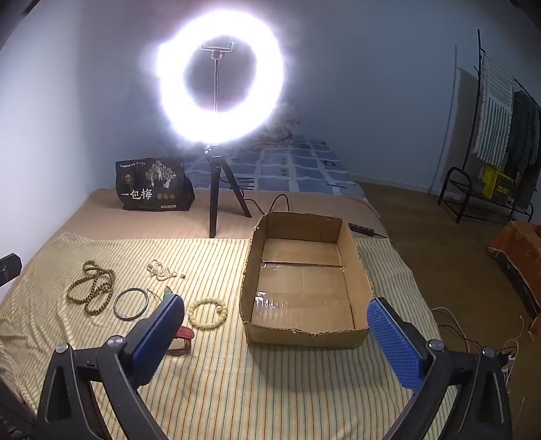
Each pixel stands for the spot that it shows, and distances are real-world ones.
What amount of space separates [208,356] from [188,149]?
119.4 centimetres

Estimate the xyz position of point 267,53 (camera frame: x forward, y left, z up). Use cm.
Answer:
(29.9, 0.6, 28.4)

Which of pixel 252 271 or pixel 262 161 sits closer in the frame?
pixel 252 271

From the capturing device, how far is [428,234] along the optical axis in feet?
3.738

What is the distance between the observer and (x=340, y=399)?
0.640ft

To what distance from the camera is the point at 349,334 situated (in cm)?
22.5

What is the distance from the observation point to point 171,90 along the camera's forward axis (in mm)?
383

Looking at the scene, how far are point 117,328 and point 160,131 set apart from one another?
1.126 meters

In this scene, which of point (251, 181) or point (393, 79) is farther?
point (393, 79)

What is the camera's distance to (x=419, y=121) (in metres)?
1.429

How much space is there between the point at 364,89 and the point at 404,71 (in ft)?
1.416

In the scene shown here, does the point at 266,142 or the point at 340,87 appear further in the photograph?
the point at 340,87

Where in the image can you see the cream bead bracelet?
(208, 313)

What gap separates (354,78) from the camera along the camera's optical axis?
53.10 inches

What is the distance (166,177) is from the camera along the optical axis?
0.535 m

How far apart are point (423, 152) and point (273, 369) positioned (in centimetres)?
206.6

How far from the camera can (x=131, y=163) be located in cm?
51.8

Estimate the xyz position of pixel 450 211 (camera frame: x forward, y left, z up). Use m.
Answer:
(1.426, -1.541, 0.094)

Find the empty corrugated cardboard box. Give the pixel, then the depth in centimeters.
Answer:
(304,336), 22.5 centimeters
